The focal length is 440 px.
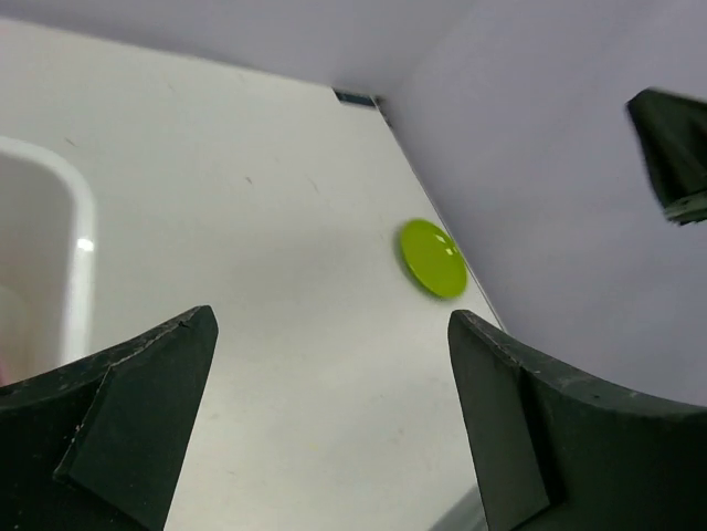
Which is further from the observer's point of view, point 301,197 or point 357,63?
point 357,63

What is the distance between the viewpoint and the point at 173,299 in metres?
0.44

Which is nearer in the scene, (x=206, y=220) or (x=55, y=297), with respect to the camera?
(x=55, y=297)

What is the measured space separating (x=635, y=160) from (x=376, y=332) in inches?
18.84

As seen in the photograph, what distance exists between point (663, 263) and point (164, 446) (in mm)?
754

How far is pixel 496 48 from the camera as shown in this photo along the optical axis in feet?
2.58

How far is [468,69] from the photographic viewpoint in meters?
0.83

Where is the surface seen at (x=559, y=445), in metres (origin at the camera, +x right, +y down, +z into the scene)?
(0.035, 0.029, 0.071)

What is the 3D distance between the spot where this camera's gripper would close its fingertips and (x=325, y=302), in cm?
41.3

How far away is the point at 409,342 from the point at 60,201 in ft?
1.53

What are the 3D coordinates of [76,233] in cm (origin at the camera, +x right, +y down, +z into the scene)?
(-15.6, -2.1, 24.9)

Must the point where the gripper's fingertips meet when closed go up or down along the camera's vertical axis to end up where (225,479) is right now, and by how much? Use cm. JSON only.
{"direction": "down", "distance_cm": 17.3}

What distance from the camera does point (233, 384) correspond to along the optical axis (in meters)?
0.44

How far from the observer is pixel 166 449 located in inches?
4.38

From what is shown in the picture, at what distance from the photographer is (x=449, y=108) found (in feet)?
2.85

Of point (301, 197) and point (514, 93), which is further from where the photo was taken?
point (514, 93)

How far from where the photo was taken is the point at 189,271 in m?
0.47

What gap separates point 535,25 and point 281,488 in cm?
80.1

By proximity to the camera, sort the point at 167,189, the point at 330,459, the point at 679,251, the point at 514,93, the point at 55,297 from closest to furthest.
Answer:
the point at 55,297 → the point at 330,459 → the point at 167,189 → the point at 679,251 → the point at 514,93

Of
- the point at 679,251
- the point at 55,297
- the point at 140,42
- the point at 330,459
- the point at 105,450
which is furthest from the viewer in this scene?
the point at 679,251

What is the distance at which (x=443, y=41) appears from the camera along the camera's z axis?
2.689 ft

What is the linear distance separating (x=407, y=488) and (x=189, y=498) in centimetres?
24.8

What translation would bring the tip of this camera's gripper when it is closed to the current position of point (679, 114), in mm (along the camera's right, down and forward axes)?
(227, -119, 134)

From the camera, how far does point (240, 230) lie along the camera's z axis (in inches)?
21.10

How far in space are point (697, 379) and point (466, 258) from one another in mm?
413

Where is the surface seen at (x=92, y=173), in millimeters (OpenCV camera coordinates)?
(-269, -103, 457)

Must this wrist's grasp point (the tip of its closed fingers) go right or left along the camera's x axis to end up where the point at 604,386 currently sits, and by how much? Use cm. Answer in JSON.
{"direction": "right", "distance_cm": 5.4}
